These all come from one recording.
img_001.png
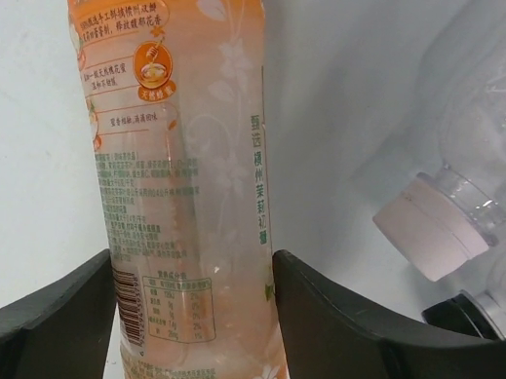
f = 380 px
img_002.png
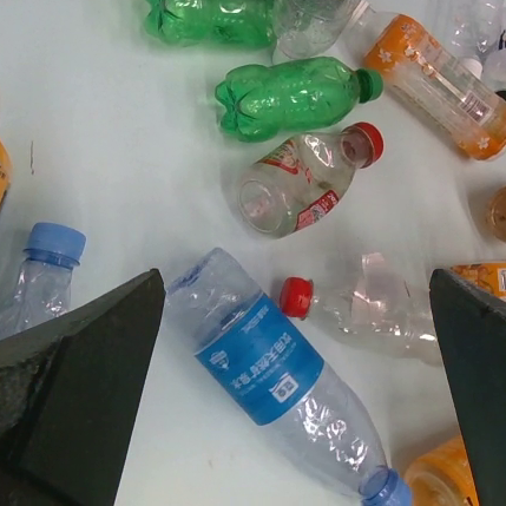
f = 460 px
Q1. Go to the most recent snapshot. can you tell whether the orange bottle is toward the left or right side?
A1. Right.

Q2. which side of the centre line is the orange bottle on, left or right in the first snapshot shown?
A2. Left.

